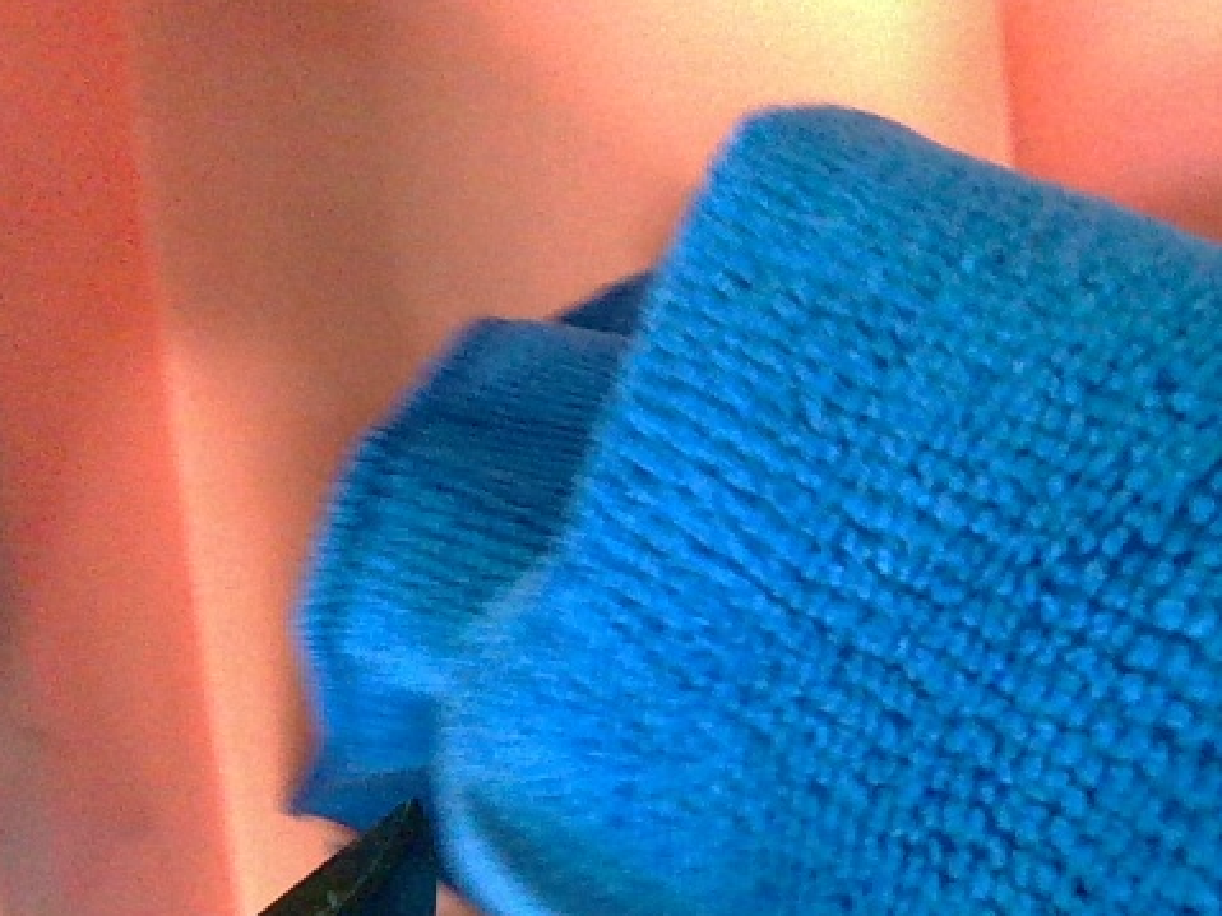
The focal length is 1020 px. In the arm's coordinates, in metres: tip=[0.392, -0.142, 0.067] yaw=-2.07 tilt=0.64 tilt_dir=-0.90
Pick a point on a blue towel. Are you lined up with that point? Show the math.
Blue towel: at (1011, 715)
Going straight down, the gripper lands at: (834, 824)
Error right in the image ≈ 0.001 m
Error up in the image ≈ 0.013 m
Image right, in the arm's axes = (cos(yaw), sin(yaw)) = (cos(-2.07), sin(-2.07)) = (-0.479, -0.878)
Image up, in the arm's axes = (-sin(yaw), cos(yaw)) = (0.878, -0.479)
Move = error right * image right + error up * image up = 0.001 * (-0.479, -0.878) + 0.013 * (0.878, -0.479) = (0.011, -0.007) m
Goal = tip + move = (0.392, -0.142) + (0.011, -0.007) = (0.403, -0.149) m
Distance to move = sqrt(0.011^2 + (-0.007)^2) = 0.013 m
Lined up (within 0.02 m)? 0.013 < 0.02, so yes
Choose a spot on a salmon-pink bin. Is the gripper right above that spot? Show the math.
Salmon-pink bin: at (322, 276)
Going straight down, the gripper lands at: (834, 824)
Error right in the image ≈ -0.069 m
Error up in the image ≈ 0.104 m
Image right, in the arm's axes = (cos(yaw), sin(yaw)) = (cos(-2.07), sin(-2.07)) = (-0.479, -0.878)
Image up, in the arm's axes = (-sin(yaw), cos(yaw)) = (0.878, -0.479)
Move = error right * image right + error up * image up = -0.069 * (-0.479, -0.878) + 0.104 * (0.878, -0.479) = (0.124, 0.011) m
Goal = tip + move = (0.392, -0.142) + (0.124, 0.011) = (0.516, -0.131) m
Distance to move = sqrt(0.124^2 + 0.011^2) = 0.124 m
Lined up (within 0.02 m)? 0.124 >= 0.02, so no
